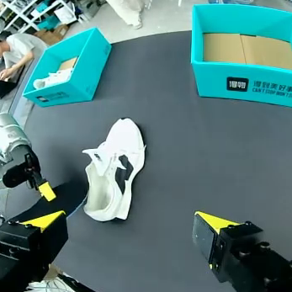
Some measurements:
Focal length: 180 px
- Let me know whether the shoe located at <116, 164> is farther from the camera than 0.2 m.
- Yep.
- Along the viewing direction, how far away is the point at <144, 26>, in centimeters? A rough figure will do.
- Looks like 192 cm.
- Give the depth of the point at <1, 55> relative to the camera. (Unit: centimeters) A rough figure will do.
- Somewhere near 114 cm.
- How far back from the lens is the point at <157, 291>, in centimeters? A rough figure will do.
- Estimated at 35 cm.
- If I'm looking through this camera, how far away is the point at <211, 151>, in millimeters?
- The depth is 428 mm.
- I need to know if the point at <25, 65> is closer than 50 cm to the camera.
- Nope.
